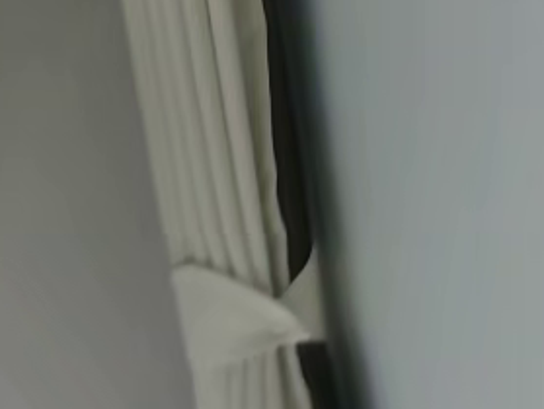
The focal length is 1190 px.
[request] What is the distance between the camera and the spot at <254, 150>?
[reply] about 3.6 feet
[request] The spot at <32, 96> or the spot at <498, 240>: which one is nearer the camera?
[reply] the spot at <498, 240>
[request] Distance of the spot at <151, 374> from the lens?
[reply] about 4.4 feet
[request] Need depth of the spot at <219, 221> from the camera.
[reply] about 3.7 feet
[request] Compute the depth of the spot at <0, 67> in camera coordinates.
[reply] about 4.3 feet
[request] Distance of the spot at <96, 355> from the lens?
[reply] about 4.3 feet
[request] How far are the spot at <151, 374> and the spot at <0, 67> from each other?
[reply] about 1.2 feet
